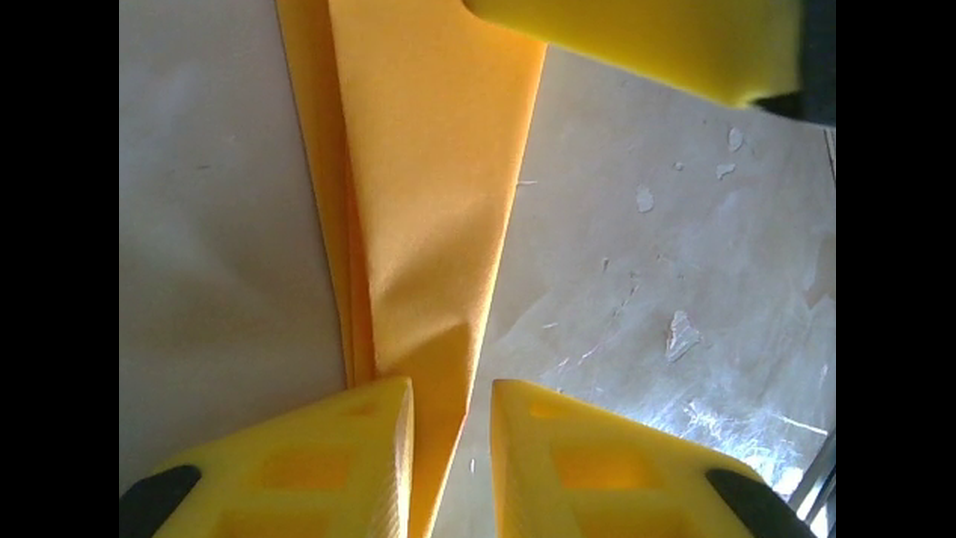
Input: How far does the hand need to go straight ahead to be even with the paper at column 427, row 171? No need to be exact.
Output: approximately 1 cm
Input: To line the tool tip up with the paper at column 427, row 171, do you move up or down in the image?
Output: up
